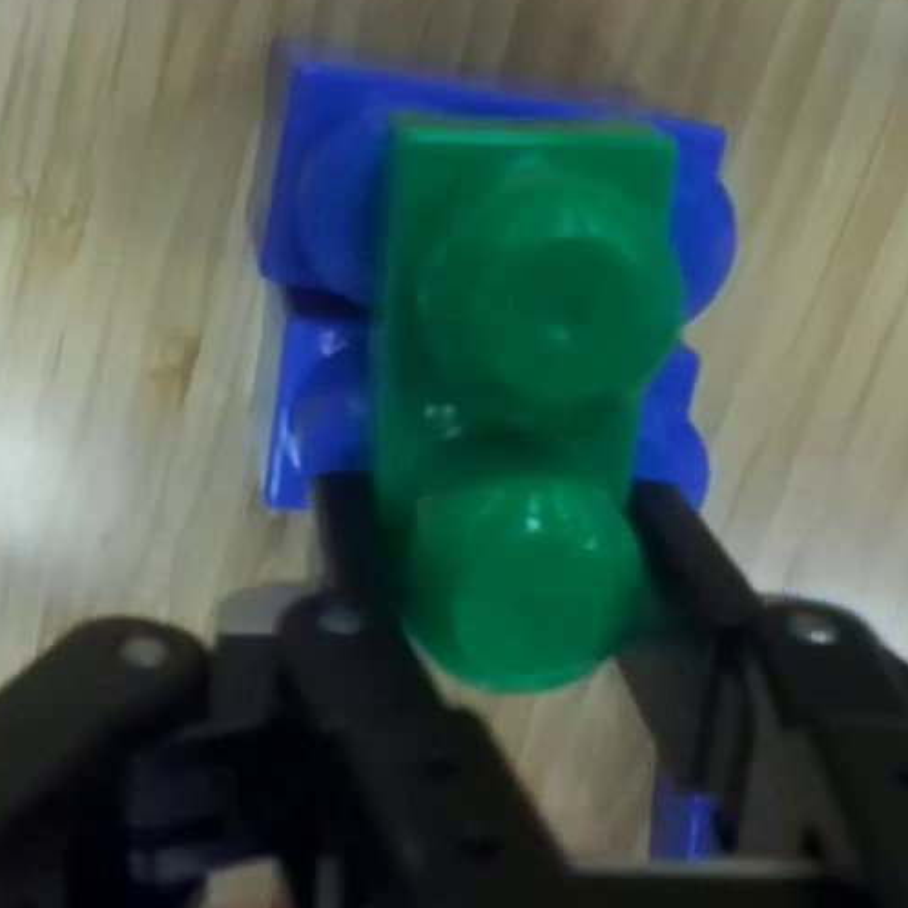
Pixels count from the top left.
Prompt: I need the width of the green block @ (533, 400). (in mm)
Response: 30 millimetres.

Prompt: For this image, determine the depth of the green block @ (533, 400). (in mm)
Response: 144 millimetres.

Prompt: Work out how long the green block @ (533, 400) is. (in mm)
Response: 63 millimetres.

